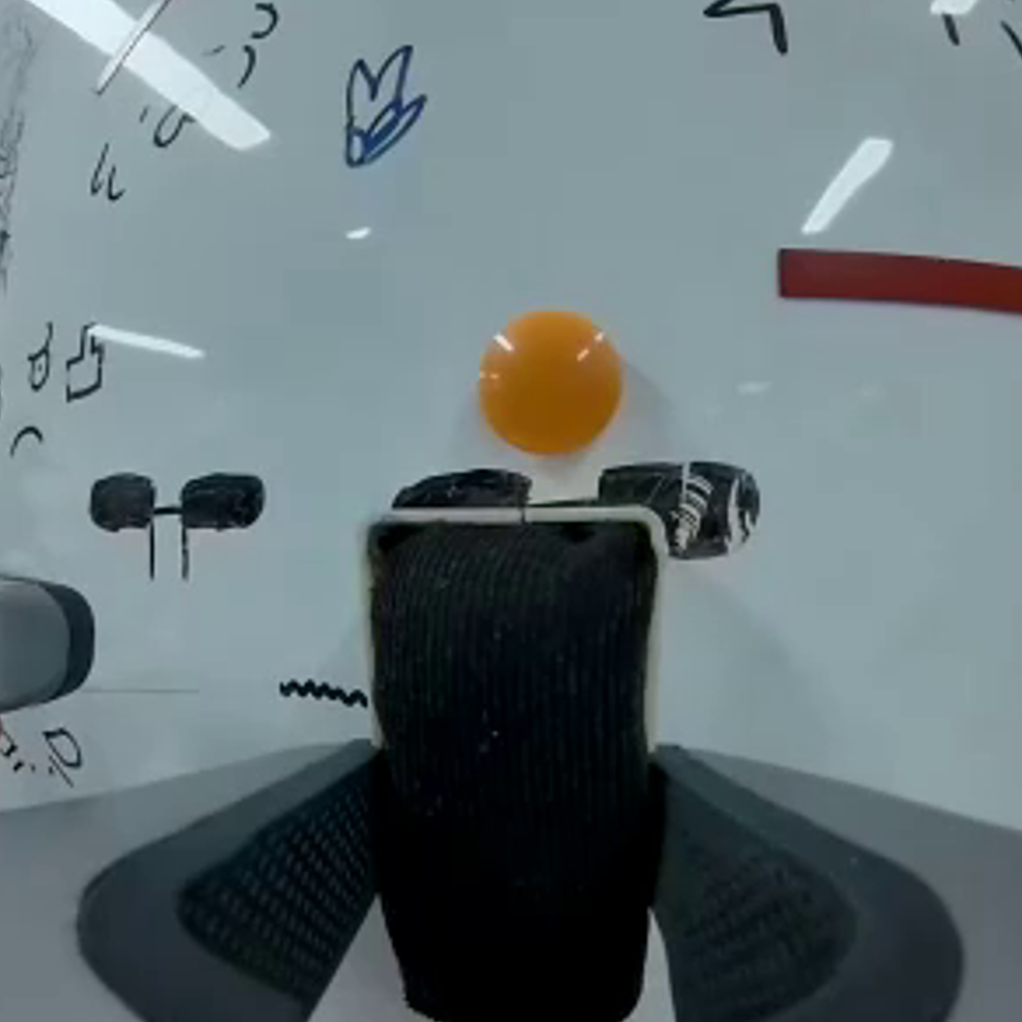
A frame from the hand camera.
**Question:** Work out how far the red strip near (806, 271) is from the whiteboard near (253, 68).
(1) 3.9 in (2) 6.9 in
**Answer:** 2

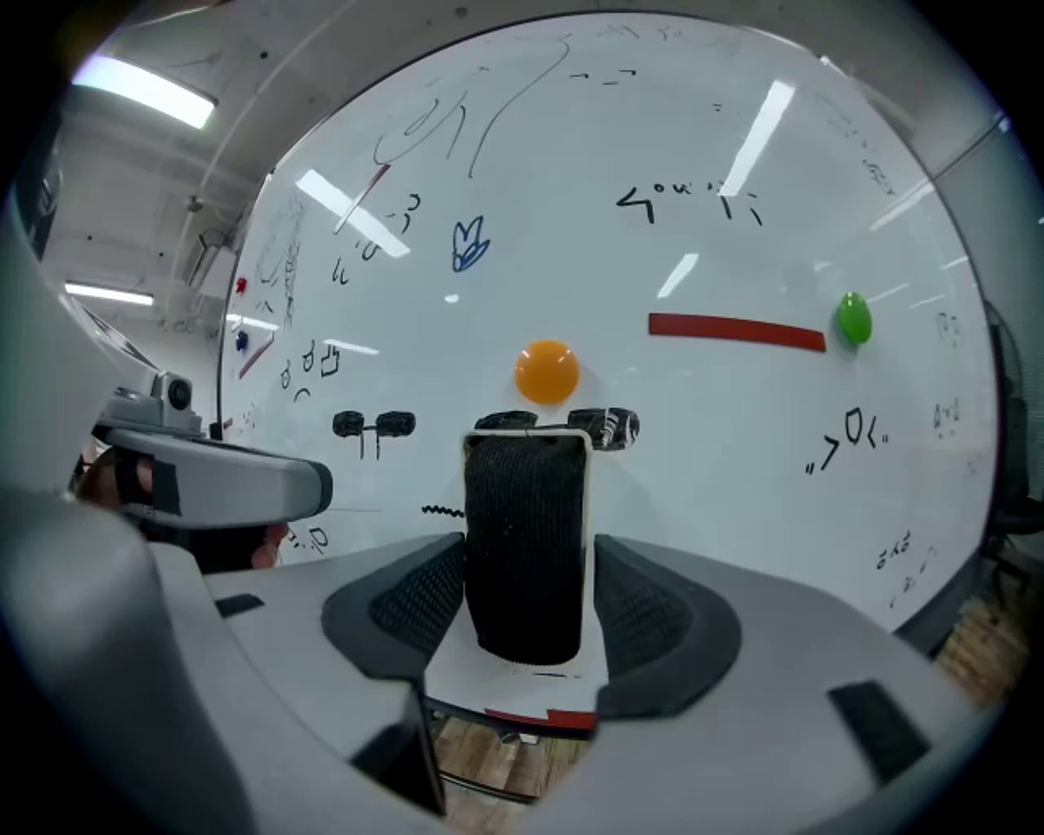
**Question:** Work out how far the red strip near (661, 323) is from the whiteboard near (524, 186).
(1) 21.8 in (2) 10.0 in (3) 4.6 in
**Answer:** 3

